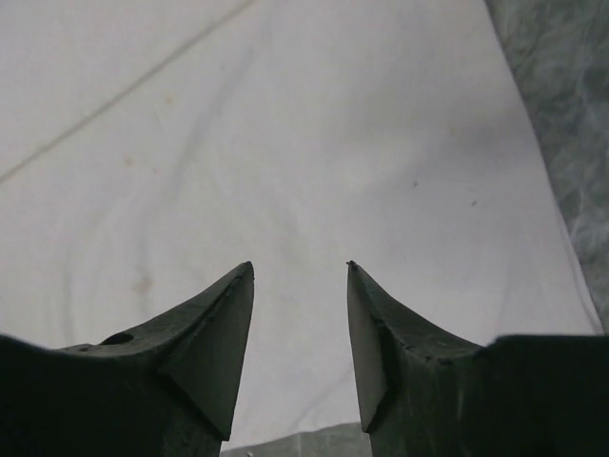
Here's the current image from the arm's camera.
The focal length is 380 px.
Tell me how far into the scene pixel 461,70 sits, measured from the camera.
7.4 inches

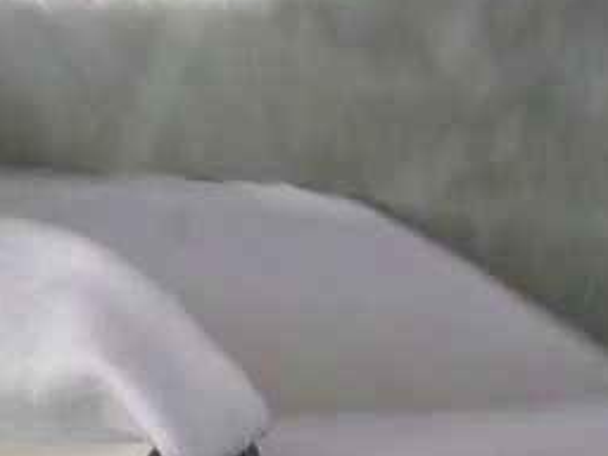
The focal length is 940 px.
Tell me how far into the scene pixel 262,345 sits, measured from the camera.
10.2 inches

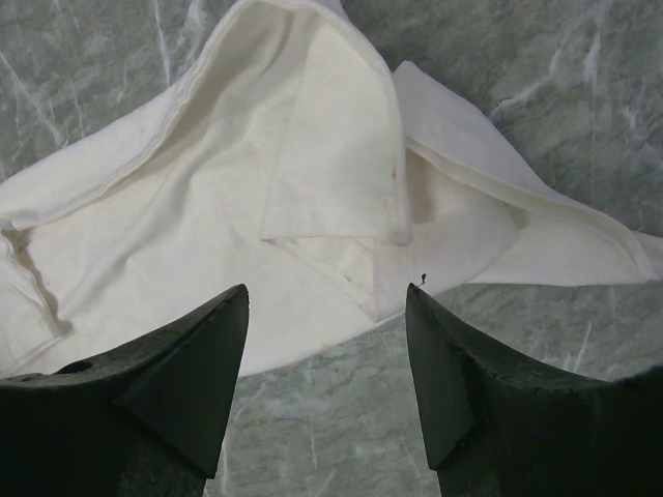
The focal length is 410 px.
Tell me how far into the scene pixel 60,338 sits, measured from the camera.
12.7 inches

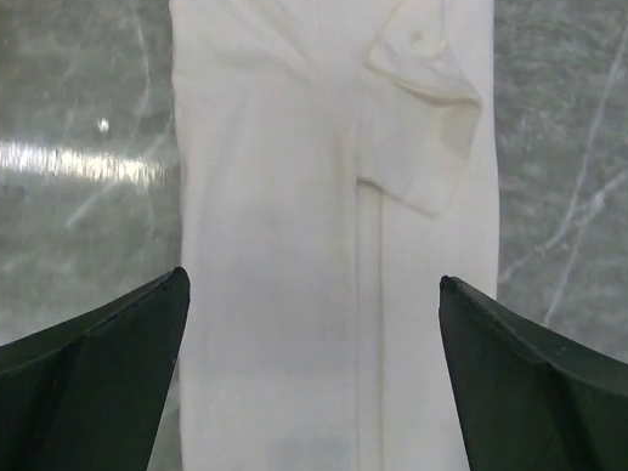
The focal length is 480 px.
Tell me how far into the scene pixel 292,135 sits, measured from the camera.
13.1 inches

